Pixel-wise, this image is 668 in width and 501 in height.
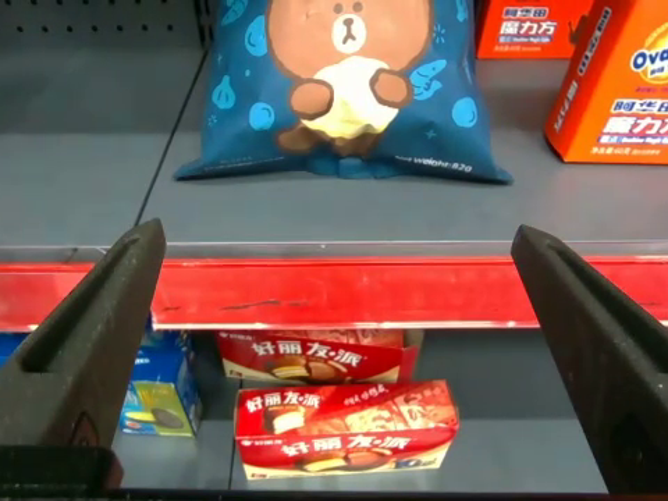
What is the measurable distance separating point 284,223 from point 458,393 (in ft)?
1.547

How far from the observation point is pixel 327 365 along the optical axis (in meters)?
0.590

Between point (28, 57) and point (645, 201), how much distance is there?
1.736 feet

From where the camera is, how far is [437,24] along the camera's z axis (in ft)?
0.768

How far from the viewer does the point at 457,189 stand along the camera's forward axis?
0.281m

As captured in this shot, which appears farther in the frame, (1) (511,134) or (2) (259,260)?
(1) (511,134)

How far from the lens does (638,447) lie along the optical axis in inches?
3.09

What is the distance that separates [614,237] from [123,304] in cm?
25.5

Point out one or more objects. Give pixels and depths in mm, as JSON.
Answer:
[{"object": "red plastic strip", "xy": [326, 291], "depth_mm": 250}]

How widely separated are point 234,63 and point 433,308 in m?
0.174

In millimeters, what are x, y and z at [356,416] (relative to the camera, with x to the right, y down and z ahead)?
(25, 183, 501)

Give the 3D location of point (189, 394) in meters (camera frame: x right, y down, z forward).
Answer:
(-0.177, 0.177, 0.546)

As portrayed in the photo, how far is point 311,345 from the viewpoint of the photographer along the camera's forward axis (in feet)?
1.870

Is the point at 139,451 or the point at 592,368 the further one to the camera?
the point at 139,451

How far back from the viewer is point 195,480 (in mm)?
531

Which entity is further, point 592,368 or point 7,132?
point 7,132

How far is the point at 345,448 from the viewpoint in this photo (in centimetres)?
50.5

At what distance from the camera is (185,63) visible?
0.413m
